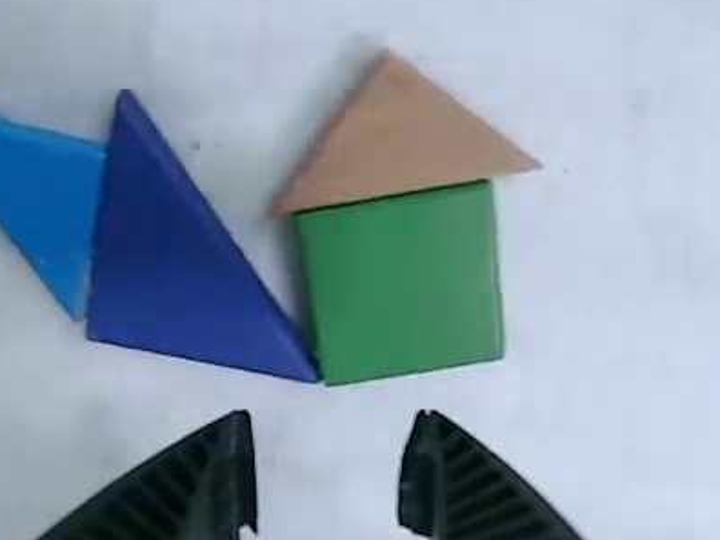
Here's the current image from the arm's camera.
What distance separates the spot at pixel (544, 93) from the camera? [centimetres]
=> 14.9 cm.
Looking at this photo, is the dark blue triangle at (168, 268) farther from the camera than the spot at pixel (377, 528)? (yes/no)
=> No.
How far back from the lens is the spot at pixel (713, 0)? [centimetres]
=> 14.6 cm.
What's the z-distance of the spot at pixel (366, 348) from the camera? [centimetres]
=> 15.4 cm.
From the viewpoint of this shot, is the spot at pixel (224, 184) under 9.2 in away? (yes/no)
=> Yes.
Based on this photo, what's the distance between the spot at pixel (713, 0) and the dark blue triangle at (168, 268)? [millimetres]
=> 104 mm.
